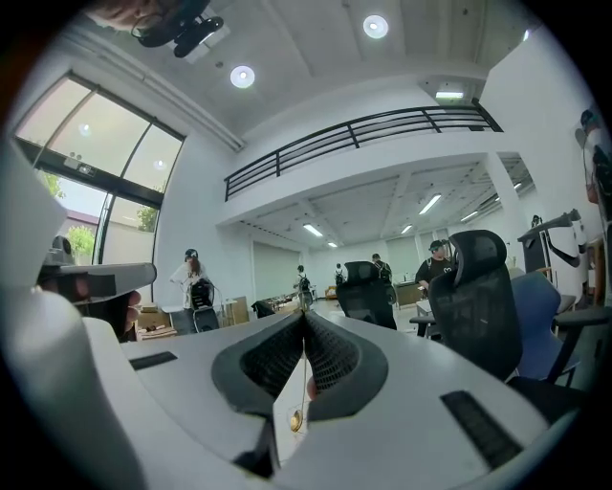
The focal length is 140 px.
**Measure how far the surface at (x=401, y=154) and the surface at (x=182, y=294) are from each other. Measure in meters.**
3.93 m.

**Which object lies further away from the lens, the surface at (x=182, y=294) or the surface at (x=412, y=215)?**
The surface at (x=412, y=215).

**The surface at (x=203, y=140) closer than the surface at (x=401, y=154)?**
No.

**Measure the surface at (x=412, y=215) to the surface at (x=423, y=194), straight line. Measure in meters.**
1.34 m.

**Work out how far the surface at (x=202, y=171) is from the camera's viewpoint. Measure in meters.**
2.61 m.

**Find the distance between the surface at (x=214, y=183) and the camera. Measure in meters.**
2.91 m.

